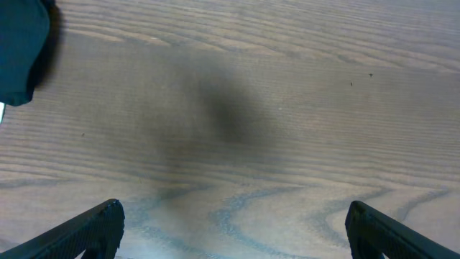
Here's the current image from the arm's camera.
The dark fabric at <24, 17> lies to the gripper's left.
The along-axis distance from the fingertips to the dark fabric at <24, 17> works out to 0.226 metres.
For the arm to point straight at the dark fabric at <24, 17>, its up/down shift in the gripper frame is 0.071 metres up.
